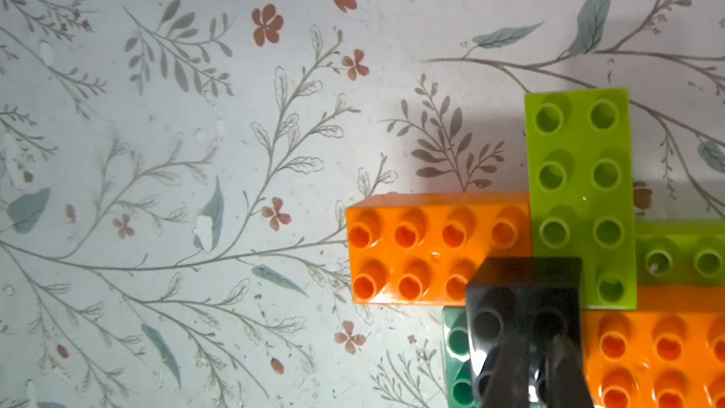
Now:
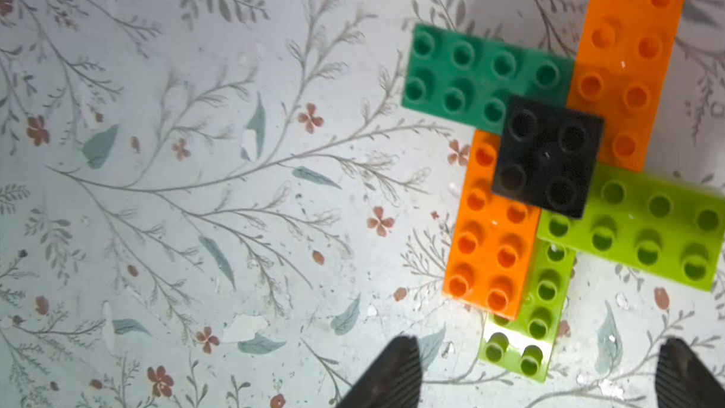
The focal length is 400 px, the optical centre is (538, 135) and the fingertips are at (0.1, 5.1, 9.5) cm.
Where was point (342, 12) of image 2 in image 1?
[319, 101]
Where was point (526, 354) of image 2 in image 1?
out of view
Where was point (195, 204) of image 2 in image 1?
[137, 289]
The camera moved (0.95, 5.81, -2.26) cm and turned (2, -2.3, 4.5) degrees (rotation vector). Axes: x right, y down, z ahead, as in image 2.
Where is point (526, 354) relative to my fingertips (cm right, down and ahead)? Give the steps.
Same point in image 1: out of view, so can't triangulate
Depth ~ 17.4 cm
Right of the camera ~ -0.5 cm
Down from the camera ~ 8.9 cm
Offset = (right, down, depth) - fingertips = (-0.5, 8.9, 17.4) - (0.1, 5.1, 9.5) = (-0.6, 3.8, 7.9) cm
Would closing now pinch that exact spot? no
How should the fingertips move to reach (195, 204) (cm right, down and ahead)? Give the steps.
Same point in image 1: (137, 289)
Lens distortion: small
With the camera's turn undone = (137, 289) rotated by (-2, 2.3, -4.5) degrees = (176, 329)
Parallax in y = 329 - 204 = 125 px
Pixels from centre = 329 - 135 = 194 px
Depth = (focal length * move down - pixels from centre * move ahead) / parallax = (400 * 5.81 - 194 * (-2.26)) / 125 = (2324 - (-438.44)) / 125 = 2762.44 / 125 = 22.1 cm
Right of the camera ~ -19.0 cm
Down from the camera ~ 3.6 cm
Offset = (right, down, depth) - fingertips = (-19.0, 3.6, 22.1) - (0.1, 5.1, 9.5) = (-19.1, -1.5, 12.6) cm
Would closing now pinch that exact spot? no
